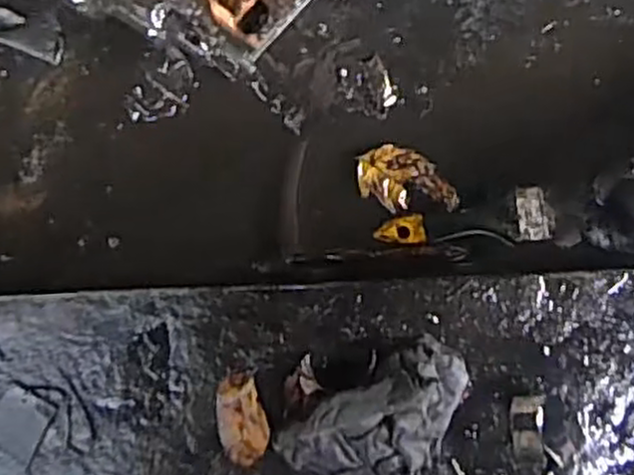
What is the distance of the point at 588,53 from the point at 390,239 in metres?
0.23

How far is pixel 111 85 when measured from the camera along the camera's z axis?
2.207 feet

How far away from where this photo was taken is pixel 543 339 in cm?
64.3

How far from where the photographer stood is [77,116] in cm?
68.3

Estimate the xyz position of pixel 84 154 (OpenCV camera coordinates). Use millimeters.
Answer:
(-202, -73, 688)

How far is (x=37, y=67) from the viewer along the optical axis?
68.7 cm

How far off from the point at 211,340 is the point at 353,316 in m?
0.13

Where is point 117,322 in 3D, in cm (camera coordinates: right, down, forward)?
(-17.6, 7.5, 70.0)

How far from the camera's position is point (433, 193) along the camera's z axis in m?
0.64

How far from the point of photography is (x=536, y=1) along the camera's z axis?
62.6 centimetres

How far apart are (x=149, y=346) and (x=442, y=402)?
0.872ft

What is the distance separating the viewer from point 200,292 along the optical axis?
690 millimetres

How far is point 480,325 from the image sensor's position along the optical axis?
652 mm

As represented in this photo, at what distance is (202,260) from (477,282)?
1.335ft

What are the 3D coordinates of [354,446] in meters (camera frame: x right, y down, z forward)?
(0.035, 0.181, 0.664)

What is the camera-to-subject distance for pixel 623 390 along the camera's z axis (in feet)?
2.09

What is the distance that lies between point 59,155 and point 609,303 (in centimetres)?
49.5
